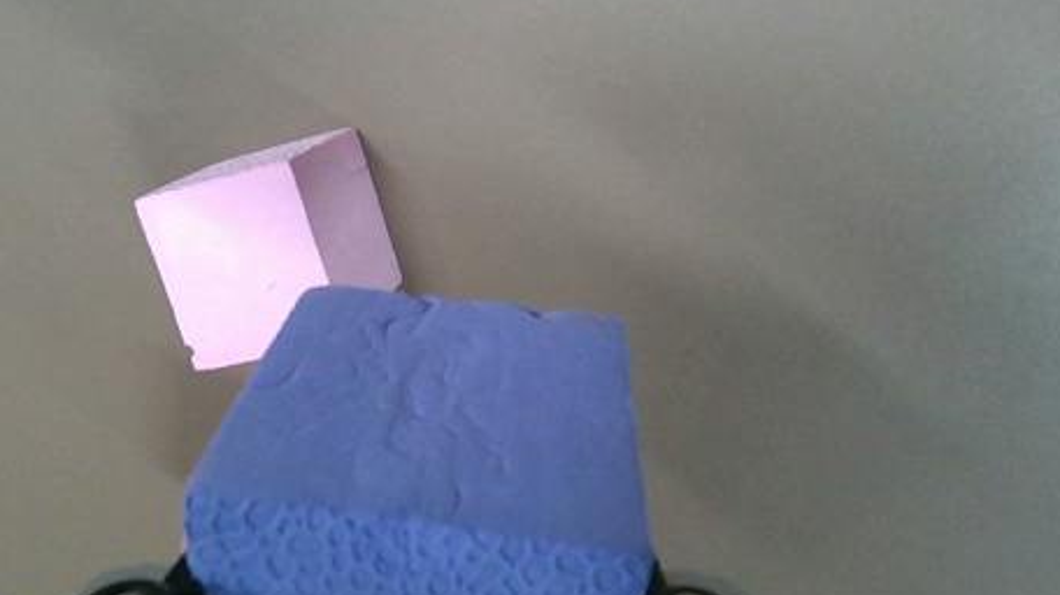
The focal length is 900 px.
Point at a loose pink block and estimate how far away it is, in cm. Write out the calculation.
Pixel: (268, 252)
Edges: (163, 288), (382, 209)
Span in the image = √((382 − 163)² + (288 − 209)²) = 233 px
Physical span ≈ 8.1 cm
Depth = focal length × physical span / span in the image = 900 × 8.1 / 233 = 31.3 cm
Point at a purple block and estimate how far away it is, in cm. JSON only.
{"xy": [424, 505], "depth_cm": 11.5}
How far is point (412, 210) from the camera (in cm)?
34.2
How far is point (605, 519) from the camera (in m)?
0.116
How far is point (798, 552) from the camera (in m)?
0.348
